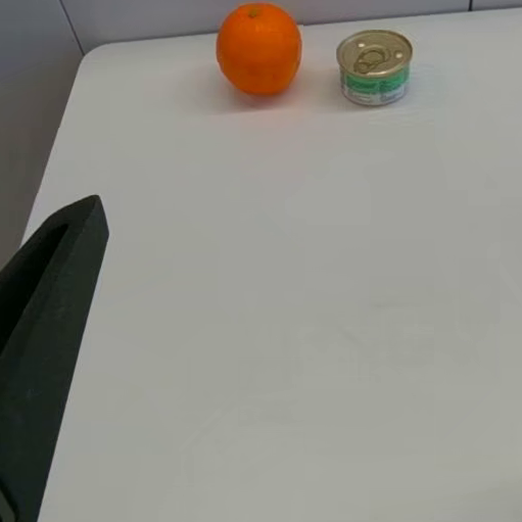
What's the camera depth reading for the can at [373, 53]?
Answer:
572 millimetres.
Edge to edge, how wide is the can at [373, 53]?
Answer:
58 millimetres.
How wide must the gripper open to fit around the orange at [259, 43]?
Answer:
71 millimetres.
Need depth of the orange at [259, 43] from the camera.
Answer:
551 millimetres.
